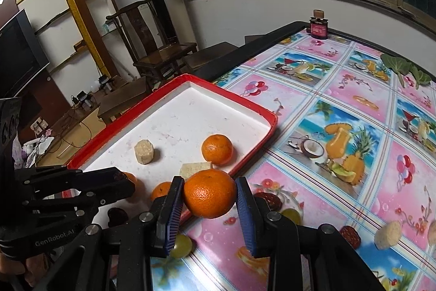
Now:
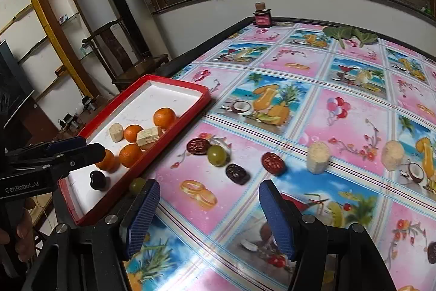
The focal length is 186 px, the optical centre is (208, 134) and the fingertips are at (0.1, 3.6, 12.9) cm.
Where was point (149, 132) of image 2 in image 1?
[196, 167]
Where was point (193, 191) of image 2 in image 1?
[253, 262]
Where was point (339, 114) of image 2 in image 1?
[406, 178]
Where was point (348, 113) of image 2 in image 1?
[413, 178]
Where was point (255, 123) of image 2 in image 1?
[329, 177]
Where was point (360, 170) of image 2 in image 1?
[413, 246]
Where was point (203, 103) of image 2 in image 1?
[269, 135]
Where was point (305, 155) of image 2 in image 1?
[376, 227]
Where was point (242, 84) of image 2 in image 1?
[310, 114]
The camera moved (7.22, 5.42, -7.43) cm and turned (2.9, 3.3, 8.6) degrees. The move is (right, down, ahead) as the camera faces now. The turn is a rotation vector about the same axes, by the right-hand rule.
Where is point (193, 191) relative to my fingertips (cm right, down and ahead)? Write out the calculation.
Match in image 1: (253, 262)
Lens distortion: too large to triangulate
Depth ≈ 21.3 cm
Right of the camera ≈ -1.8 cm
Down from the camera ≈ 6.8 cm
Offset = (right, down, depth) - fingertips = (-1.8, 6.8, 21.3) - (0.1, 3.6, 12.9) = (-1.9, 3.2, 8.4) cm
Between the fingers? no
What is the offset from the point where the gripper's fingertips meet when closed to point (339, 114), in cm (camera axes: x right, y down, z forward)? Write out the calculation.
Match in image 1: (406, 178)
Lens distortion: too large to triangulate
Depth ≈ 21.7 cm
Right of the camera ≈ 18.9 cm
Down from the camera ≈ -2.8 cm
Offset = (right, down, depth) - fingertips = (18.9, -2.8, 21.7) - (0.1, 3.6, 12.9) = (18.8, -6.4, 8.8) cm
Between the fingers? no
